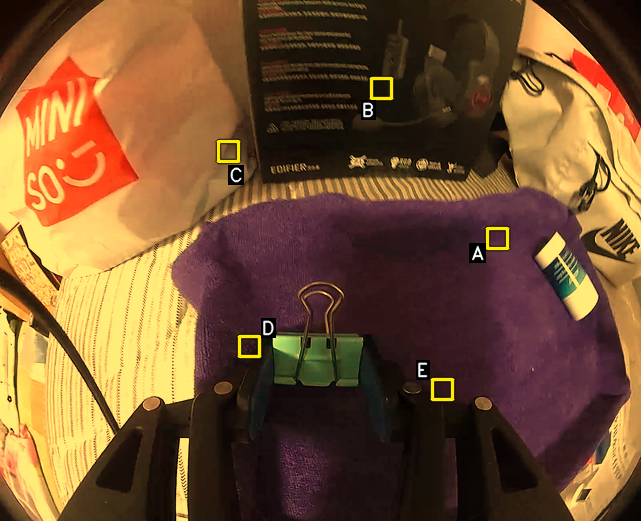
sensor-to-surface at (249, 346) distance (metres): 0.112
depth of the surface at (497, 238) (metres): 0.156
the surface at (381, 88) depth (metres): 0.130
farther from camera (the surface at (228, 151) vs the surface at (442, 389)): surface at (228, 151)
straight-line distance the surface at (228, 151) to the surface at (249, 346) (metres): 0.141
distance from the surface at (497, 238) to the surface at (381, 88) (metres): 0.143
